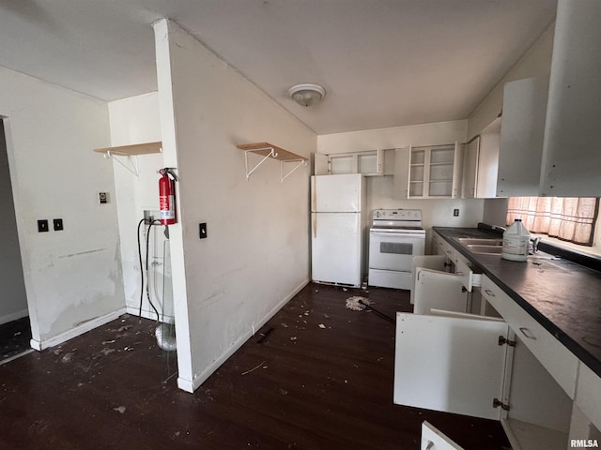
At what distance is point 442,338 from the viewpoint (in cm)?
134

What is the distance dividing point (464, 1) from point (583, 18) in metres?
0.56

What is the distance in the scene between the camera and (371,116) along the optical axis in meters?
3.07

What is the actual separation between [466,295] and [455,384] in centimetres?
76

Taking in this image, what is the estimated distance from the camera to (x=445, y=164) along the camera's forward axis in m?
3.40

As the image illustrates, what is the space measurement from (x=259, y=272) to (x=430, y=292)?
1482mm

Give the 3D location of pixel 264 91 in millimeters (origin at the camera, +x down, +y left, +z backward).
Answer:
(-1251, 338, -2332)

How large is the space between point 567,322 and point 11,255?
14.2ft

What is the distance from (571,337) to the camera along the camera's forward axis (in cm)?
74

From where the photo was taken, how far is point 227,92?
1868 millimetres

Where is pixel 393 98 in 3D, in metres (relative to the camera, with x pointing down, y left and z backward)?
(-1.28, -0.95, -2.53)

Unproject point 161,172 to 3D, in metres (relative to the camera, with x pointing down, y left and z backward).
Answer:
(-0.30, 0.81, -1.46)

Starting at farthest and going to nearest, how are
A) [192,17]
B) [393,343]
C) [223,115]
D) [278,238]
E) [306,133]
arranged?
[306,133]
[278,238]
[393,343]
[223,115]
[192,17]

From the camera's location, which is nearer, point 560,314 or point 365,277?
point 560,314

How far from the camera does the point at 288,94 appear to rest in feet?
7.81

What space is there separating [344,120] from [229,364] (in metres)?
2.95

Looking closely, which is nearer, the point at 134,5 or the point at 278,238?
the point at 134,5

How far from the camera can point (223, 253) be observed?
1.88 metres

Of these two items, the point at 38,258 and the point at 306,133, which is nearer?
the point at 38,258

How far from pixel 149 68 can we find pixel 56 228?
5.16 feet

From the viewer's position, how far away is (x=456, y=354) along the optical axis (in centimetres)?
133

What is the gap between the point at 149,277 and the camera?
2.58 m

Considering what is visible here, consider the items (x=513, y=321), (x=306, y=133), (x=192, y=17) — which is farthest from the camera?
(x=306, y=133)
